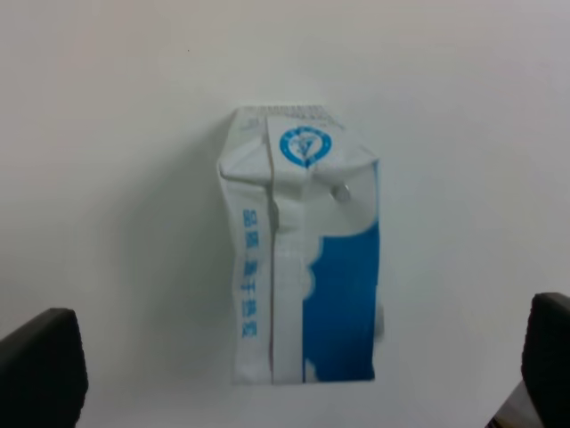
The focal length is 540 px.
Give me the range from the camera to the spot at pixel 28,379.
98 millimeters
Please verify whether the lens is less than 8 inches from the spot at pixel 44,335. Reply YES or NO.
YES
